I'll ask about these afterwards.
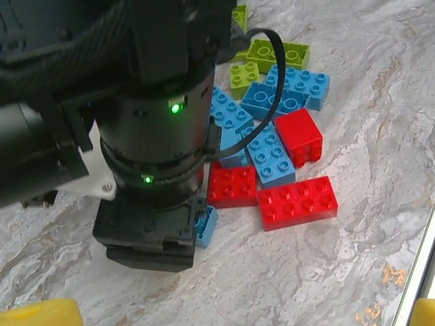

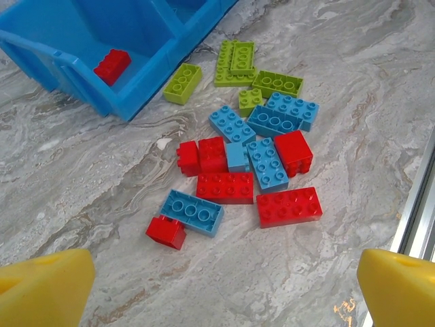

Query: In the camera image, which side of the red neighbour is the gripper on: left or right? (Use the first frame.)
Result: Left.
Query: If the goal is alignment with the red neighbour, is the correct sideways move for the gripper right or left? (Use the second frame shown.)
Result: Right.
